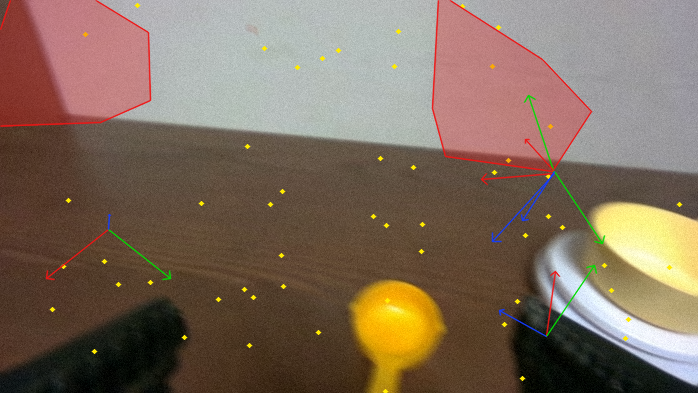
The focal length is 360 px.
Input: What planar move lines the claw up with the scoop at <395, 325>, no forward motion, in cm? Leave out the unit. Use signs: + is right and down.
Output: (+3.6, +14.8)
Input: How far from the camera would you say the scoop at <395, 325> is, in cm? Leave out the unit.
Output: 28.6
